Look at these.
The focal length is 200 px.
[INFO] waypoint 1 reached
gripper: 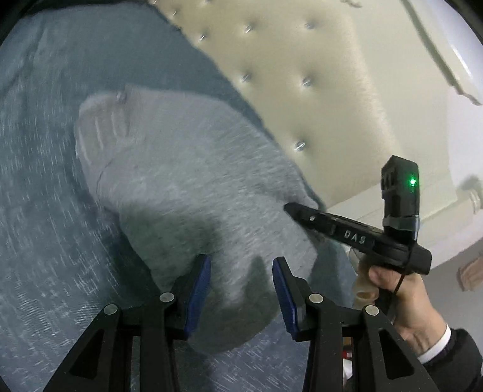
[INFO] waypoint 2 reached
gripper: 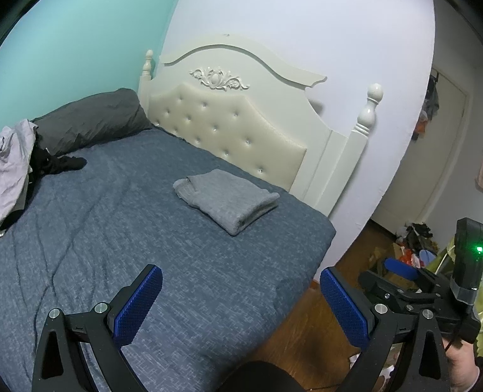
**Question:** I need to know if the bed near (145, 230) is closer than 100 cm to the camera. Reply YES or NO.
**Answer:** YES.

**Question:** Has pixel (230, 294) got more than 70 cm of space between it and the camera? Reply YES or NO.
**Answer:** NO.

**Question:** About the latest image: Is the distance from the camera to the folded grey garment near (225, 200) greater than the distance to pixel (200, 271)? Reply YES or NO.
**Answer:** YES.

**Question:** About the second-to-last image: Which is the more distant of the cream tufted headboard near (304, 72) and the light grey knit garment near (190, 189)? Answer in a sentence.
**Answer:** When the cream tufted headboard near (304, 72) and the light grey knit garment near (190, 189) are compared by camera distance, the farther is the cream tufted headboard.

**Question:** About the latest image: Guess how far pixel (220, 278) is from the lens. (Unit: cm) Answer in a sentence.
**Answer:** In camera coordinates, pixel (220, 278) has a depth of 41.0 cm.

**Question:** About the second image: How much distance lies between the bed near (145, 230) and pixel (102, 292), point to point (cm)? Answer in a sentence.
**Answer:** Measured point to point, the bed near (145, 230) and pixel (102, 292) are 21.7 cm apart.

